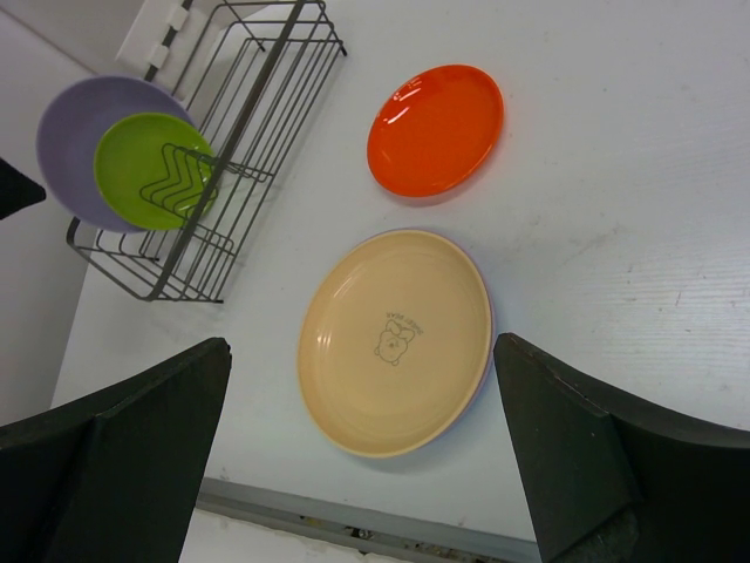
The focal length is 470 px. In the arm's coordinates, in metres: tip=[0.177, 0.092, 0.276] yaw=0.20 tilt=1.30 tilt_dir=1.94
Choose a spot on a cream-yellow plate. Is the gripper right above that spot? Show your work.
Cream-yellow plate: pixel (396, 337)
Going straight down, the gripper lands at: (543, 416)
Gap right in the image ≈ -0.114 m
Gap up in the image ≈ 0.074 m
Image right, in the arm's axes = (cos(yaw), sin(yaw)) = (cos(0.20), sin(0.20)) = (0.980, 0.199)
Image up, in the arm's axes = (-sin(yaw), cos(yaw)) = (-0.199, 0.980)
Move = gap right × image right + gap up × image up = -0.114 × (0.980, 0.199) + 0.074 × (-0.199, 0.980) = (-0.126, 0.050) m
Goal = tip + move = (0.177, 0.092) + (-0.126, 0.050) = (0.051, 0.142) m
Length of the move = √((-0.126)² + 0.050²) = 0.136 m
Lined up (within 0.02 m)? 0.136 ≥ 0.02, so no
